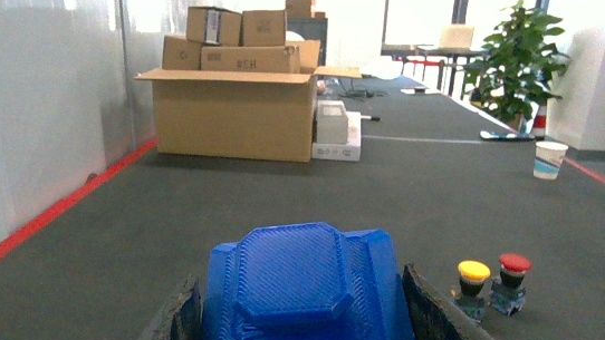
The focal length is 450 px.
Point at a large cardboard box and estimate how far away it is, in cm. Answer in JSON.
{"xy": [211, 25], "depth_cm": 127.6}
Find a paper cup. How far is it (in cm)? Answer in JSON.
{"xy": [549, 152], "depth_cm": 116.8}
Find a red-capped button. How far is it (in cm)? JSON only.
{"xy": [514, 263], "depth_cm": 59.6}
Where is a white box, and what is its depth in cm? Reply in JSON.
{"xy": [323, 152], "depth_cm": 132.2}
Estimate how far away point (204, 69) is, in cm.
127.6
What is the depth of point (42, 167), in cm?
97.8
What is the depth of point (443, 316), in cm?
7.6
